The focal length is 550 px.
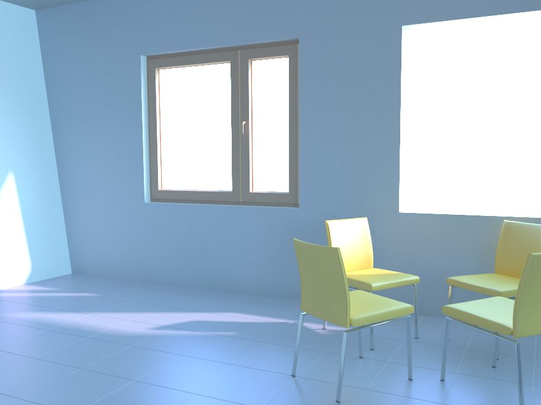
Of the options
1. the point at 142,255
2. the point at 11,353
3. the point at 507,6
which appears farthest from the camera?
the point at 142,255

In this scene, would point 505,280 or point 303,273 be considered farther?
point 505,280

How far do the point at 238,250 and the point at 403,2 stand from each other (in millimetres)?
2196

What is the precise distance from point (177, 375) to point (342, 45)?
249 cm

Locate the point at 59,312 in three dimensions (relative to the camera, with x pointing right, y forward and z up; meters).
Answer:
(-1.51, 3.92, -0.79)

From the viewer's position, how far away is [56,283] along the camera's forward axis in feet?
15.8

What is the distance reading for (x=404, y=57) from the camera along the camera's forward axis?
12.4ft

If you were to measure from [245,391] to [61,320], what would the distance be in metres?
1.76

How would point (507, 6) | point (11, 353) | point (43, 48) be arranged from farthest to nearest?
point (43, 48)
point (507, 6)
point (11, 353)

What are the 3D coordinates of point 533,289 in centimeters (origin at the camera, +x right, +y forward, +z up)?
(109, 225, -36)

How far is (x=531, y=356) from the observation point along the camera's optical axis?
295 cm

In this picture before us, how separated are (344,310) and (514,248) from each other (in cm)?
143

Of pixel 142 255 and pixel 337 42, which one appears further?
pixel 142 255

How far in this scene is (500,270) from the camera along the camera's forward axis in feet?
11.0

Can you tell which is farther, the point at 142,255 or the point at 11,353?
the point at 142,255

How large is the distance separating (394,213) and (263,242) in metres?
1.07

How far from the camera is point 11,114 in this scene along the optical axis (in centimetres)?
486

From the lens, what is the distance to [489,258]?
3.53 meters

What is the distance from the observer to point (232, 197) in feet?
14.6

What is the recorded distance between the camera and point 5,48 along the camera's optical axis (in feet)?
16.0

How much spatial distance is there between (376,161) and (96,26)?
9.26ft

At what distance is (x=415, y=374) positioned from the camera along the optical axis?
2.73m

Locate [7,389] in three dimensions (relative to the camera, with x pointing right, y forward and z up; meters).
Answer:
(-1.25, 2.59, -0.89)
